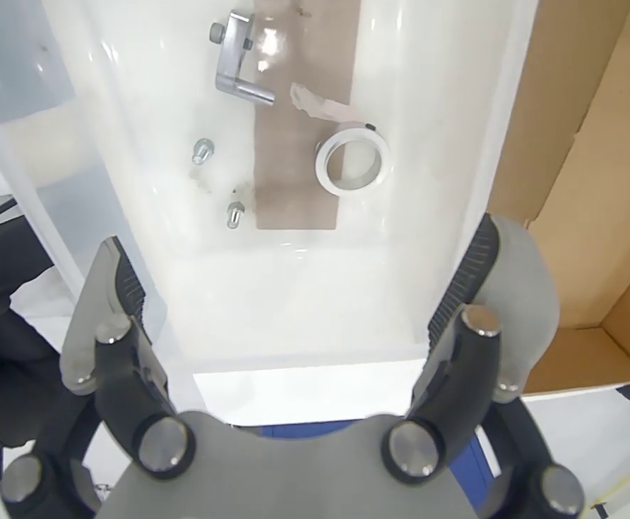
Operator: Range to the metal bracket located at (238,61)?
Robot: 161 millimetres
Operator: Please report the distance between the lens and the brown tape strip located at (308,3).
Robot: 162 millimetres
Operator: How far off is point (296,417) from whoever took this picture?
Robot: 466 millimetres
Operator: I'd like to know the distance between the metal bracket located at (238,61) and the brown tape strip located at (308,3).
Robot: 49 millimetres
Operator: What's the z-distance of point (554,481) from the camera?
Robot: 72 millimetres
